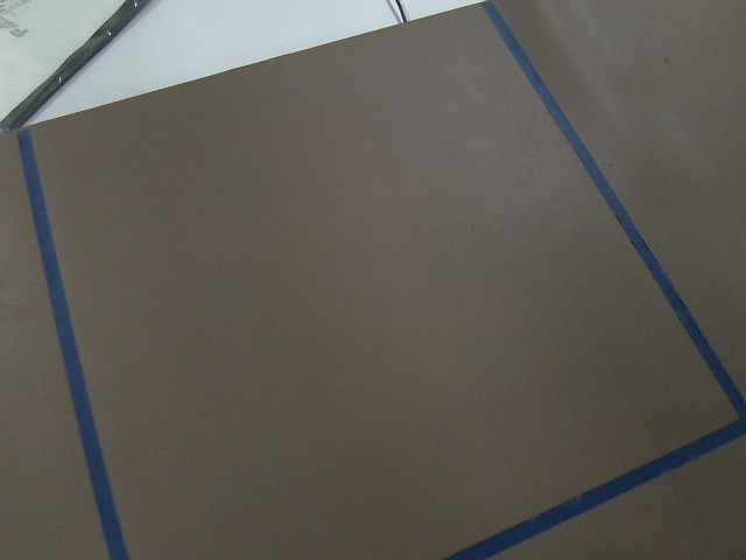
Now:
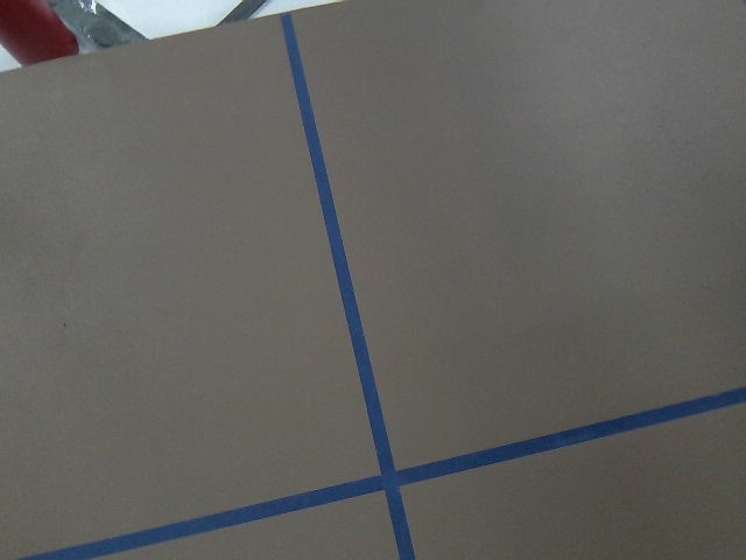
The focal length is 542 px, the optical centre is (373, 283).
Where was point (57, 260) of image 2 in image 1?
out of view
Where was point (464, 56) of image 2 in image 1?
[205, 206]
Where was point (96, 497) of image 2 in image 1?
out of view
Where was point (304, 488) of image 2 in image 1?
out of view
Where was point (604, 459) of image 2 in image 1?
out of view
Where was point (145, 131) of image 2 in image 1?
out of view
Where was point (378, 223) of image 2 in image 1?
[105, 422]
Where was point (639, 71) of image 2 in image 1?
[395, 197]
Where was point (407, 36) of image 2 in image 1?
[140, 192]
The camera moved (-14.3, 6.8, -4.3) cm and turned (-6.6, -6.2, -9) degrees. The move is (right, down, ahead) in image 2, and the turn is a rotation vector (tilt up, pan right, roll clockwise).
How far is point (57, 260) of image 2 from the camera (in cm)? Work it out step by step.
Match in image 1: out of view, so can't triangulate
Depth ~ 41.1 cm
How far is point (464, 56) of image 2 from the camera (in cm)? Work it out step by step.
Match in image 1: (205, 206)
Lens distortion: small
Corrected for the turn = (205, 206) rotated by (6.6, 6.2, 9) degrees = (283, 123)
Shift in x = 283 - 464 = -181 px
Pixels from centre = 283 - 373 = -90 px
Depth = (focal length * move right - pixels from centre * move ahead) / shift = (542 * (-14.3) - (-90) * (-4.3)) / (-181) = (-7750.6 - 387) / (-181) = -8137.6 / (-181) = 45.0 cm
